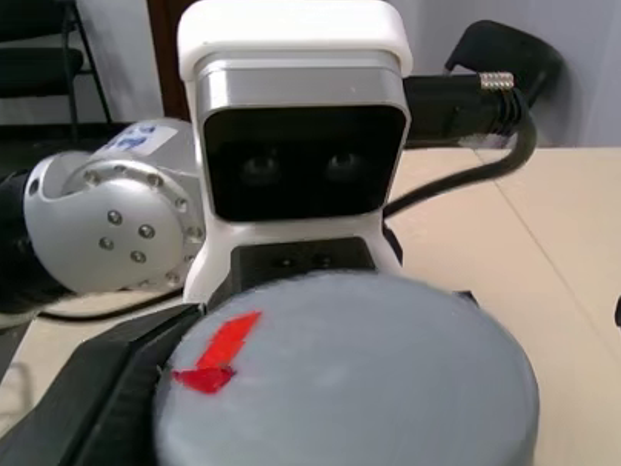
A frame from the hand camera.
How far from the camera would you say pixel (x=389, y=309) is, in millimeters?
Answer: 85 millimeters
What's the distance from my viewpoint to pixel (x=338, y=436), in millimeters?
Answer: 67 millimeters
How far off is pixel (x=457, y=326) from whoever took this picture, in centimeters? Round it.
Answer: 8 centimeters
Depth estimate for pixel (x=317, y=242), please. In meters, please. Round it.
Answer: 0.15 meters
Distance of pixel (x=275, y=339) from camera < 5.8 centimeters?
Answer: No
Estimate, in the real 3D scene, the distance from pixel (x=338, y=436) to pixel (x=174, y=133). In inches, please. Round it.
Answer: 8 inches
